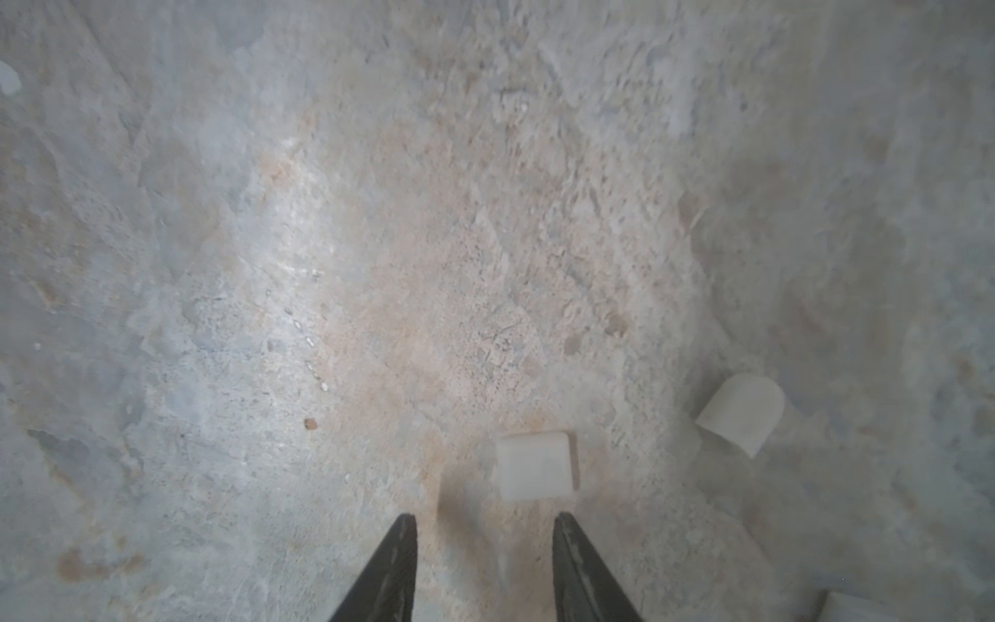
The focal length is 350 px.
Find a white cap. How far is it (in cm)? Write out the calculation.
Pixel: (535, 463)
Endpoints: (533, 432), (540, 499)
Size in pixels = √((540 - 533)² + (499 - 432)²) = 67 px
True size ≈ 1.9 cm
Depth = focal length × true size / size in pixels = 350 × 1.9 / 67 = 9.9 cm
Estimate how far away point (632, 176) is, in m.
0.10
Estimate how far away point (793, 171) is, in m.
0.10
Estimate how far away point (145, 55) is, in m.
0.10
